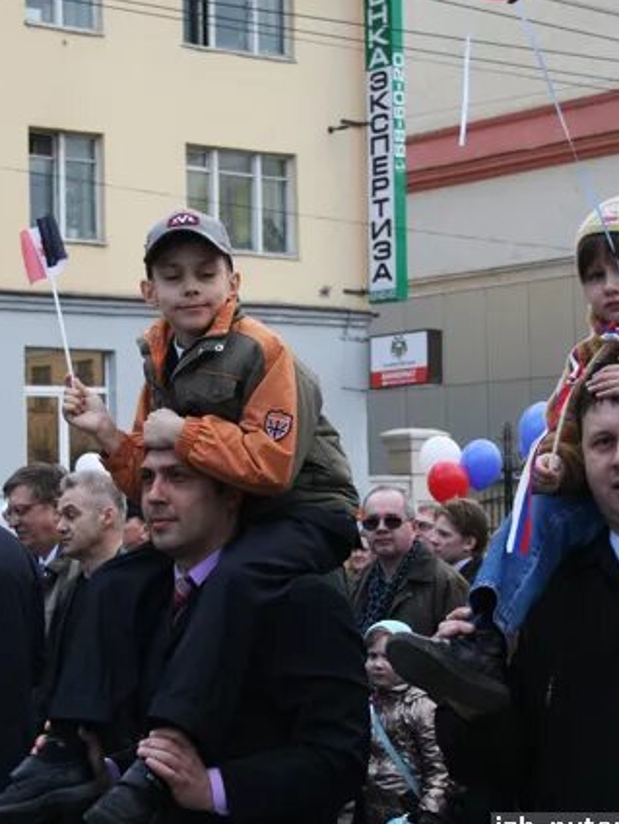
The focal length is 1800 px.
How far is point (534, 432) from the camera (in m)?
12.203
